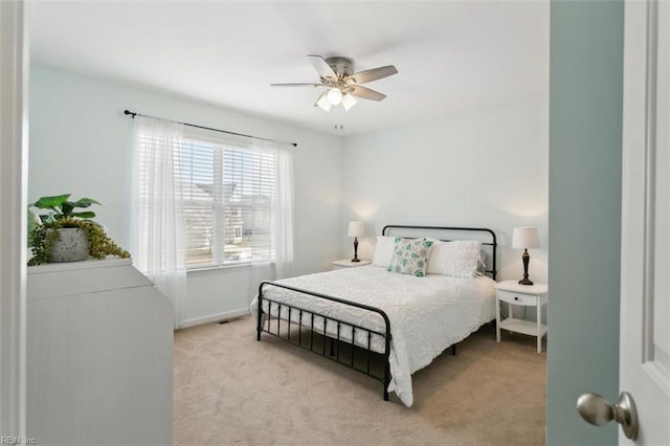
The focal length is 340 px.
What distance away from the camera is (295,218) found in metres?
4.89

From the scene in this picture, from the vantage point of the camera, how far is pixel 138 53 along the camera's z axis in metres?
2.68

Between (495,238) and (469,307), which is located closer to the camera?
(469,307)

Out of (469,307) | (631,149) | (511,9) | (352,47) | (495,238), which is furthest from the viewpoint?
(495,238)

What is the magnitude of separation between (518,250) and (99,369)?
153 inches

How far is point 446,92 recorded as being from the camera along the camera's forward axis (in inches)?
136

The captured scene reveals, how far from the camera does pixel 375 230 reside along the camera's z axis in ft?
16.7

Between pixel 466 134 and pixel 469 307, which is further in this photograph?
pixel 466 134

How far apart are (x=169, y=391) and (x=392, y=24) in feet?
7.81

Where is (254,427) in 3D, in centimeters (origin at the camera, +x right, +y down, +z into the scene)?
(-48, 123, 204)

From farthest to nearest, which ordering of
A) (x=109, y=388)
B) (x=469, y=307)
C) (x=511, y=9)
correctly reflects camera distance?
(x=469, y=307) → (x=511, y=9) → (x=109, y=388)

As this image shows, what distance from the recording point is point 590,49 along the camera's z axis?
0.85 metres

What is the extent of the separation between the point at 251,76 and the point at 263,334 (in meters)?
2.55

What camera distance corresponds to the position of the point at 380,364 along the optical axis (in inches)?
112

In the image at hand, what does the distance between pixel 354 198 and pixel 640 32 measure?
15.9 ft

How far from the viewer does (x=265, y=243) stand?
454 cm

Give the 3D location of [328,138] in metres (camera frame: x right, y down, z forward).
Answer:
(-0.11, -1.32, 5.29)

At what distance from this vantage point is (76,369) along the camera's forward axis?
3.58ft

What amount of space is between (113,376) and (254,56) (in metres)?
2.38

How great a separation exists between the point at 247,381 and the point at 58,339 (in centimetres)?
174

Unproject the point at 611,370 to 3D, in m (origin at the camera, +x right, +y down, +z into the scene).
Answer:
(0.68, 0.36, 0.83)

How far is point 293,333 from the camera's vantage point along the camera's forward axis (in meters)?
3.55

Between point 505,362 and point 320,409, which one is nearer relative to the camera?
point 320,409
